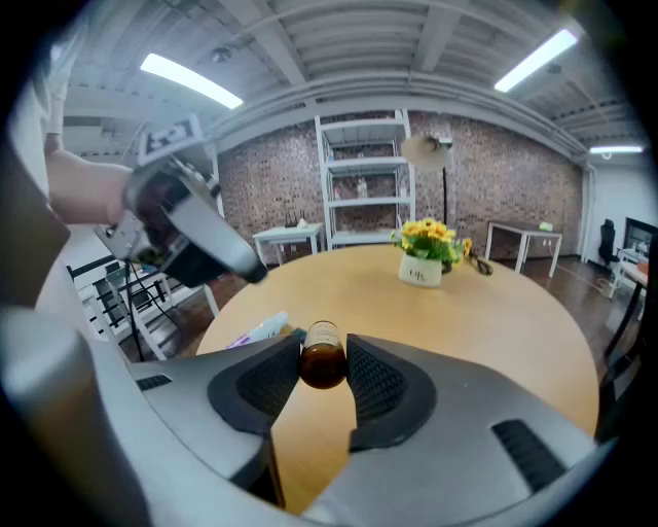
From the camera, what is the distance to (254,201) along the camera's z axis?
2.578 m

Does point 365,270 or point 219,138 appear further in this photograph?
point 219,138

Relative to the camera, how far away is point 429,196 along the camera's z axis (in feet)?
6.401

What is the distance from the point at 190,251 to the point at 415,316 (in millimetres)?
393

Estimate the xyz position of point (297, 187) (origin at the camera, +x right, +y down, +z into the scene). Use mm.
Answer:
(-452, -1139, 2348)

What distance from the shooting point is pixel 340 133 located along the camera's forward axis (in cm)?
154.9

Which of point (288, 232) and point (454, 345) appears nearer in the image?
point (454, 345)

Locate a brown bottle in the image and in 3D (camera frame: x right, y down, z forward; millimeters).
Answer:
(321, 370), at (-3, 73, 89)

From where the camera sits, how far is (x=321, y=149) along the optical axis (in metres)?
1.481

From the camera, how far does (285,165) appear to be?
2.267 meters

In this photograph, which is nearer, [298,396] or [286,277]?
[298,396]

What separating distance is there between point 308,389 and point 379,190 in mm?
2398

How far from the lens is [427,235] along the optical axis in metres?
0.352

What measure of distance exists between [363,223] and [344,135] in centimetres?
125.8

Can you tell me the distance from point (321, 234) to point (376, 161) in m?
1.221

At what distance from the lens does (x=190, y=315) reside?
5.080 ft

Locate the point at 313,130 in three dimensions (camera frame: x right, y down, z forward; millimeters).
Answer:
(-195, -1994, 1998)

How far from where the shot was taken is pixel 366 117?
1782mm
